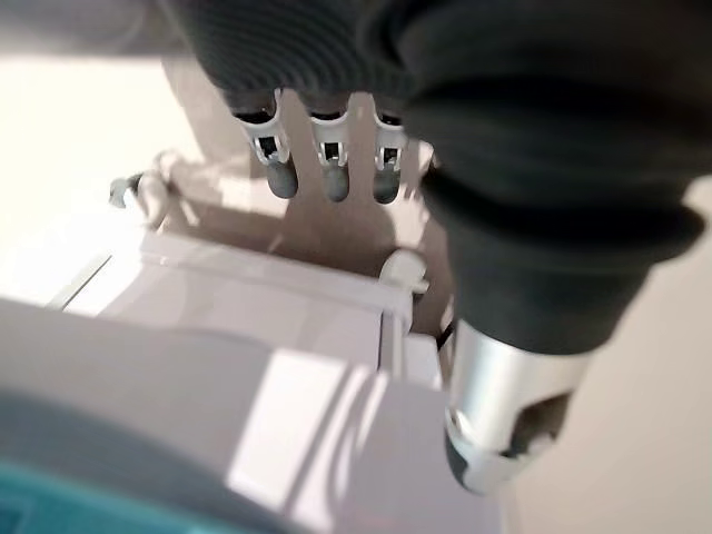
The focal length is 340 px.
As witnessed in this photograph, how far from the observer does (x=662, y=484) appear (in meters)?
0.341

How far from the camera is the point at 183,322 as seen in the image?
0.515 metres

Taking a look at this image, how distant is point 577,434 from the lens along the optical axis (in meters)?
0.461

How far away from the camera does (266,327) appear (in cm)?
53.2

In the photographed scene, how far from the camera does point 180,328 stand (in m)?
0.505

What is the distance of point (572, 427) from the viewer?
47.3 cm
